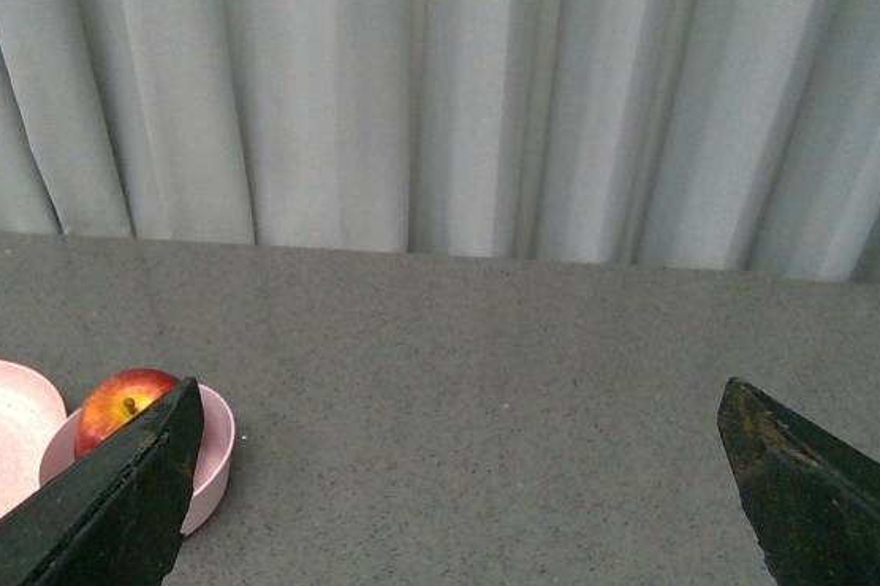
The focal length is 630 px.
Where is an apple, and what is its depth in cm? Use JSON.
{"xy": [128, 391], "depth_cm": 37.7}
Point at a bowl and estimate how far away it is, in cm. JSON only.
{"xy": [219, 423], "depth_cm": 41.5}
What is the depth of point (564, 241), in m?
0.728
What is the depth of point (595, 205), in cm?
68.3
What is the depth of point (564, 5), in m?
0.614
